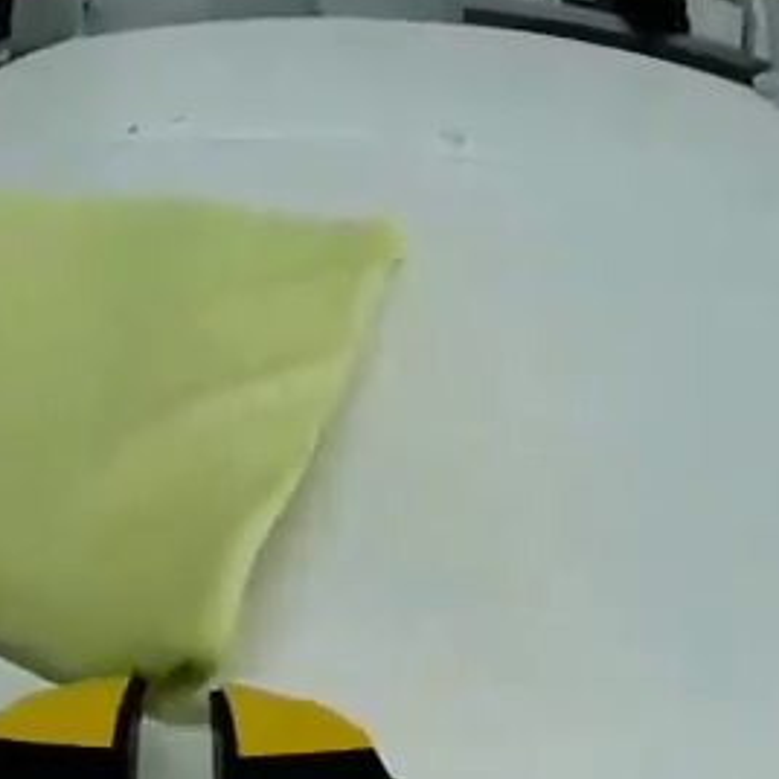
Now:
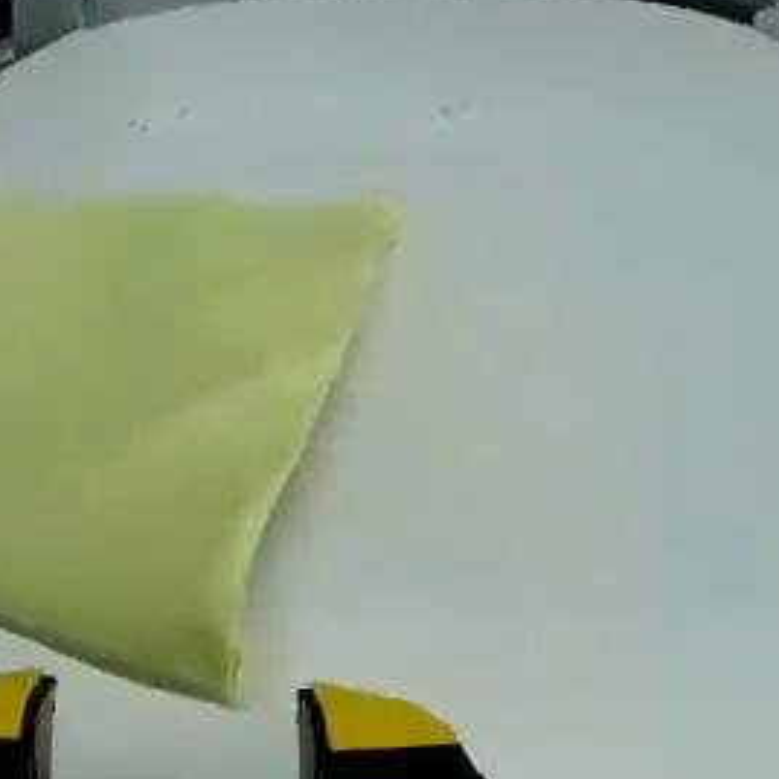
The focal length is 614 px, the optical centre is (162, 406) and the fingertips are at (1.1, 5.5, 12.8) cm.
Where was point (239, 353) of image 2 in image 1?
[236, 361]
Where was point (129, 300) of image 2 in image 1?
[117, 299]
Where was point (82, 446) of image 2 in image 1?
[63, 443]
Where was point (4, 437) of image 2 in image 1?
out of view
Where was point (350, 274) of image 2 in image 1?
[353, 290]
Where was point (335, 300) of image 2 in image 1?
[336, 315]
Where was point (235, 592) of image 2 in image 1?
[231, 606]
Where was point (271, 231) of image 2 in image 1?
[269, 241]
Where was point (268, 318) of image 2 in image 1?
[268, 328]
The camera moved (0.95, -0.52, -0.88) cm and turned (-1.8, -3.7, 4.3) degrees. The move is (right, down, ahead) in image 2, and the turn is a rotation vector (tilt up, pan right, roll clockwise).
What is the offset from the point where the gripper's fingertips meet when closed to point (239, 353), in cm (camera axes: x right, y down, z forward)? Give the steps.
Match in image 1: (236, 361)
Lens distortion: small
Corrected for the turn = (236, 361) rotated by (1.8, 3.7, -4.3) degrees = (272, 334)
Disparity in x = 272 − 239 = 33 px
Pixels from centre = 272 − 162 = 110 px
Depth = (focal length × move right − pixels from centre × move ahead) ÷ disparity = (614 × 0.95 − 110 × (-0.88)) ÷ 33 = (583.3 − (-96.8)) ÷ 33 = 680.1 ÷ 33 = 20.6 cm
Right of the camera = (x − centre x) × depth ÷ focal length = (239 − 162) × 20.6 ÷ 614 = 2.6 cm
Down from the camera = (y − centre y) × depth ÷ focal length = (353 − 406) × 20.6 ÷ 614 = -1.8 cm
From the fingertips = (right, down, depth) − fingertips = (2.6, -1.8, 20.6) − (1.1, 5.5, 12.8) = (1.5, -7.3, 7.8) cm
Would the fingertips close on that exact spot? no
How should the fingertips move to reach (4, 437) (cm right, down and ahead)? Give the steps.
Match in image 1: out of view, so can't triangulate
Depth by eye ≈ 21.7 cm
Right of the camera = (x − centre x) × depth ÷ focal length = (4 − 162) × 21.7 ÷ 614 = -5.6 cm
Down from the camera = (y − centre y) × depth ÷ focal length = (437 − 406) × 21.7 ÷ 614 = 1.1 cm
From the fingertips = (right, down, depth) − fingertips = (-5.6, 1.1, 21.7) − (1.1, 5.5, 12.8) = (-6.7, -4.4, 8.9) cm
Would the fingertips close on that exact spot? no
